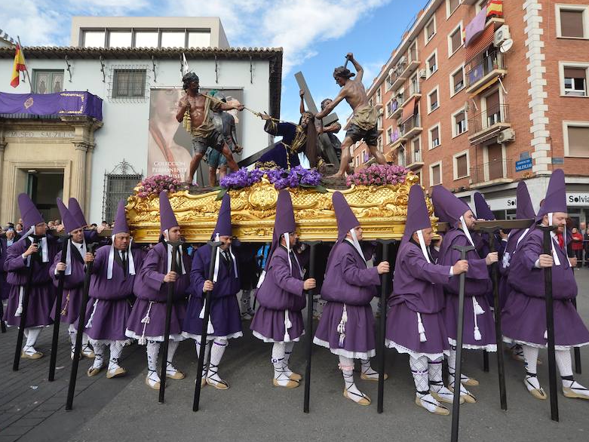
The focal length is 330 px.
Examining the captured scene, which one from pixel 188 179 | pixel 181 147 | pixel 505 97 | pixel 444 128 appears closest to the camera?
pixel 188 179

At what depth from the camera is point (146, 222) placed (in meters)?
5.14

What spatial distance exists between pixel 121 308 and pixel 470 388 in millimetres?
4370

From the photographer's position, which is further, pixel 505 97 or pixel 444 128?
pixel 444 128

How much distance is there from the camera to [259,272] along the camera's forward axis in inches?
293

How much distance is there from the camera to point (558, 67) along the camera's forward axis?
15.6m

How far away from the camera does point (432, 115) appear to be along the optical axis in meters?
23.7

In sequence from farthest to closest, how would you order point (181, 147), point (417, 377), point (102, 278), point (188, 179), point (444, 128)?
point (444, 128), point (181, 147), point (188, 179), point (102, 278), point (417, 377)

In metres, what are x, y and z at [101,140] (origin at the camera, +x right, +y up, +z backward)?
(-8.61, 3.58, -14.70)

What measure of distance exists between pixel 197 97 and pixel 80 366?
14.2ft

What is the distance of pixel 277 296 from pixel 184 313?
53.5 inches

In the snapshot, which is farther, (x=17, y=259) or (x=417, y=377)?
(x=17, y=259)

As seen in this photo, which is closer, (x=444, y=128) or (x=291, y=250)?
(x=291, y=250)

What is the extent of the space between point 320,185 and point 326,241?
0.83 metres

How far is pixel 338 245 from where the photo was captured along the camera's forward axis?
12.5 ft

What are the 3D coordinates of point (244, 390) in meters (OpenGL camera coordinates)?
(-0.58, -1.96, -3.87)

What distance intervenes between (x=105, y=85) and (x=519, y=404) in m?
17.8

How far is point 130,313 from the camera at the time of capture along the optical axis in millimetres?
4307

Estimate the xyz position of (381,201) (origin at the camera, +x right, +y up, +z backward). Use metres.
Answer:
(1.20, 0.27, -4.62)

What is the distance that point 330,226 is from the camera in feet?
15.2

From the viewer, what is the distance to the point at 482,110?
18855 mm

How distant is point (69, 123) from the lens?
1413 centimetres

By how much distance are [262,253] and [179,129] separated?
9189 millimetres
